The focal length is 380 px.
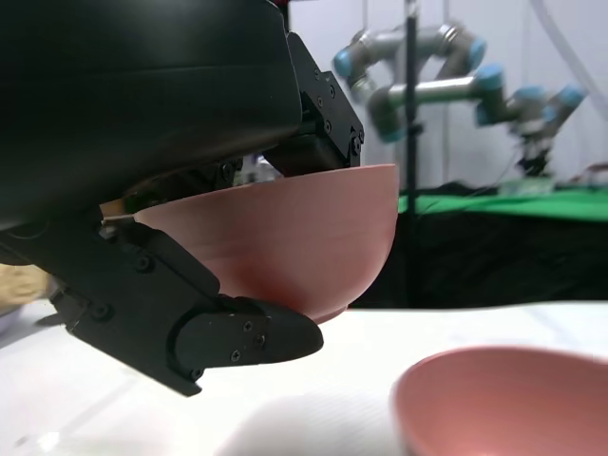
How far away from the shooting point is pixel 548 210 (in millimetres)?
818

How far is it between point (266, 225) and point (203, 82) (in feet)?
0.182

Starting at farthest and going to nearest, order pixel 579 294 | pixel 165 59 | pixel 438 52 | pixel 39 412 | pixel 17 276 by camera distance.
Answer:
pixel 438 52, pixel 579 294, pixel 17 276, pixel 39 412, pixel 165 59

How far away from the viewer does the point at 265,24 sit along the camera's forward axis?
0.077 m

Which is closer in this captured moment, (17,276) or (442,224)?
(17,276)

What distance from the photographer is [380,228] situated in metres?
0.140

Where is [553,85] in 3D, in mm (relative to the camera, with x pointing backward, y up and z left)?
(-2092, 804, -1370)

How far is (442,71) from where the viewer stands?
1866 mm

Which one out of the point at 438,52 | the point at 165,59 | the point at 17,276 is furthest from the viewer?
the point at 438,52

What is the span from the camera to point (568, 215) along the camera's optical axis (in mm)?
805

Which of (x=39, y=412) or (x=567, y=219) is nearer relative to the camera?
(x=39, y=412)

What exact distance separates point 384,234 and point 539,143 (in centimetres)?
142.3

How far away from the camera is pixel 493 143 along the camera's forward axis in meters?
2.103

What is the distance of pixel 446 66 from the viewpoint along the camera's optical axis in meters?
1.843

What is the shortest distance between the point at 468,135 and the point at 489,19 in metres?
0.665

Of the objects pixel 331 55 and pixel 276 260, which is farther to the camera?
pixel 331 55

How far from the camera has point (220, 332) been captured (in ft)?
0.325

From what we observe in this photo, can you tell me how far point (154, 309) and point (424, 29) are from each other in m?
2.074

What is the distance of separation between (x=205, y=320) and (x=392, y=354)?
0.257 metres

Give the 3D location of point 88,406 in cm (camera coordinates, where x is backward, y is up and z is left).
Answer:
(-26.1, -12.5, 15.5)

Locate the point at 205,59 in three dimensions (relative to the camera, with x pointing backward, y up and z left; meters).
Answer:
(-0.067, 0.030, 0.018)

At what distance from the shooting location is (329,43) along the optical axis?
2.041 metres

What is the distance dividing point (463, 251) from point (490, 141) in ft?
5.012
